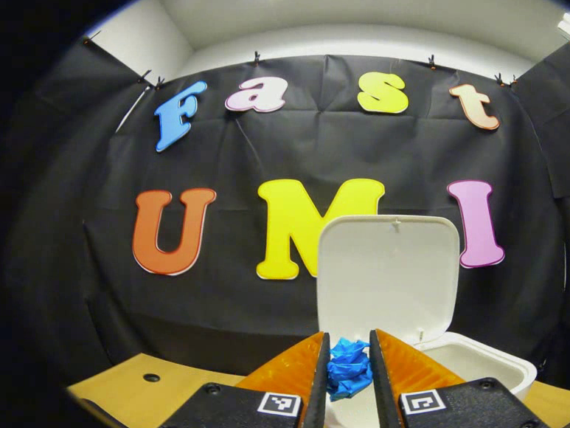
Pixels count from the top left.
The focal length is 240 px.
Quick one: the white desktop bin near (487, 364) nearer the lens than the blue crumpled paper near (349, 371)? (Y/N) N
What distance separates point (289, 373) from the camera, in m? 0.09
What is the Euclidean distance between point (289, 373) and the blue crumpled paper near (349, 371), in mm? 39
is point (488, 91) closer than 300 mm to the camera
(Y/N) N
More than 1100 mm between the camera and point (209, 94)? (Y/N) N
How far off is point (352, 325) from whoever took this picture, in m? 0.24
